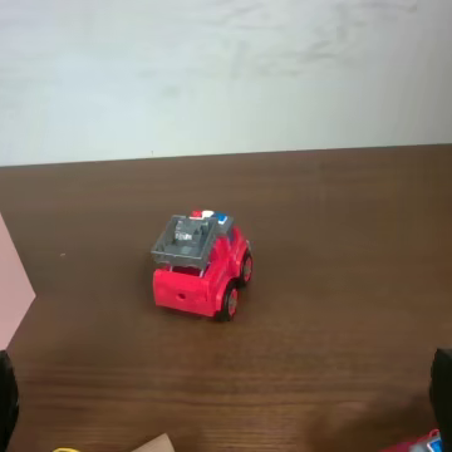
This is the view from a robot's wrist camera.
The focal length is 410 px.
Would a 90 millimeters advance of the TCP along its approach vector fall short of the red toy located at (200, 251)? yes
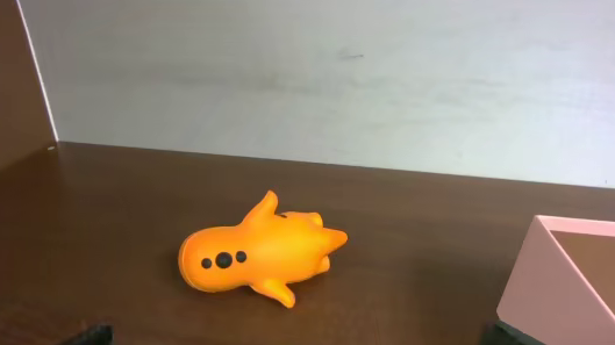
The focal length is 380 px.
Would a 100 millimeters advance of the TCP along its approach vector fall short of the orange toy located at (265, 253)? yes
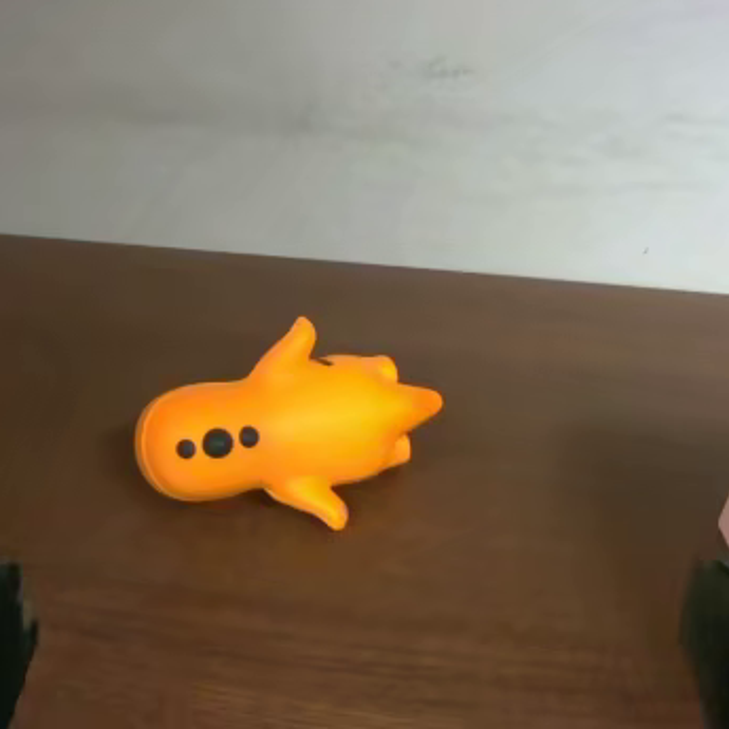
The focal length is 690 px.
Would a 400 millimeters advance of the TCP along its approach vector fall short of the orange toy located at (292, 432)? no
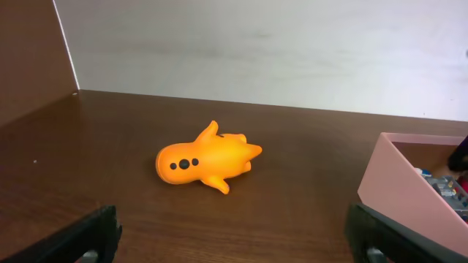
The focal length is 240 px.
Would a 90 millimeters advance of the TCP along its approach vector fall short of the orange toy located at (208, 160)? yes
